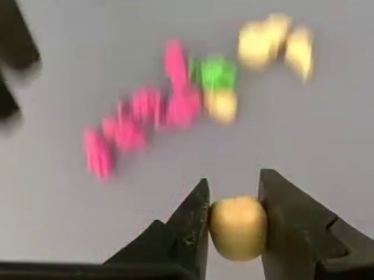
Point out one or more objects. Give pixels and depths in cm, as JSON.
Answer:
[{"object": "small round cream-yellow ball trinket", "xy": [238, 227], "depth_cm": 9.0}]

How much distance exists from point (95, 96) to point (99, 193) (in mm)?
78

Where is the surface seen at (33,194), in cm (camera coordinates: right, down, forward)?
(-12.4, 4.4, 30.2)

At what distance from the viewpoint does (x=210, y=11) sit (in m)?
0.28

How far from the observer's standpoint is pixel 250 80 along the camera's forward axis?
252 millimetres

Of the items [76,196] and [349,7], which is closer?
[349,7]

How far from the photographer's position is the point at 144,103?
270 mm

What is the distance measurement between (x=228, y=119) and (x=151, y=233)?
0.609 ft

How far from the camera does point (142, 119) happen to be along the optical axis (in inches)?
10.73

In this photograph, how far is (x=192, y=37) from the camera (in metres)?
0.28

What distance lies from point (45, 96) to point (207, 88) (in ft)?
0.49

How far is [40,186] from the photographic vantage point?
0.30 metres

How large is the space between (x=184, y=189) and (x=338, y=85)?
11.9cm

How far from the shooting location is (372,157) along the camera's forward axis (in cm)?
21.5

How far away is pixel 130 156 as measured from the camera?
0.28 metres

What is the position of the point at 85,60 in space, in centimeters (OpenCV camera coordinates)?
(-8.4, -6.7, 31.1)

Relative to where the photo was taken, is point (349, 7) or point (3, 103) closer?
point (3, 103)
